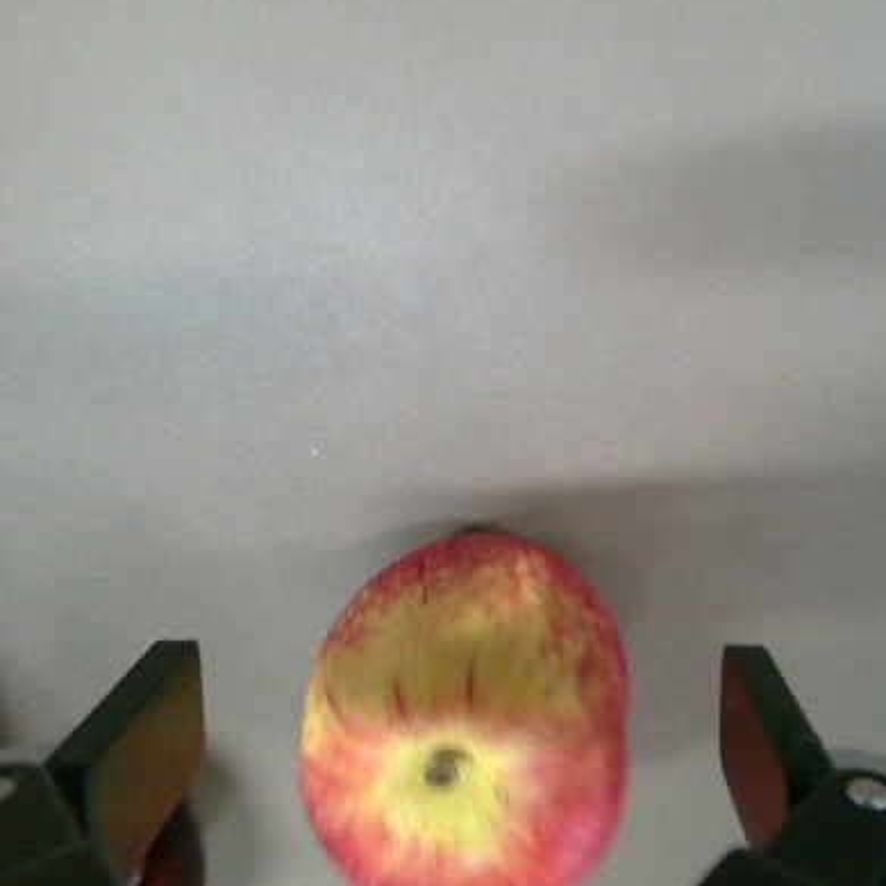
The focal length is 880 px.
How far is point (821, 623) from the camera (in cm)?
21.1
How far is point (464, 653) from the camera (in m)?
0.167
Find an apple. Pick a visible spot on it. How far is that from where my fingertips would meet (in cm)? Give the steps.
Where the fingertips would meet: at (460, 692), depth ≈ 16.4 cm
Apple: at (460, 771), depth ≈ 16.4 cm
Forward = object depth - fingertip depth = 16.4 - 16.4 = 0.0 cm
Right of the fingertips ≈ 0.0 cm
Down from the fingertips ≈ 1.5 cm
Straight-line distance = sqrt(forward^2 + right^2 + down^2) = sqrt(0.0^2 + 0.0^2 + 1.5^2) = 1.5 cm
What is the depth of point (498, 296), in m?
0.211
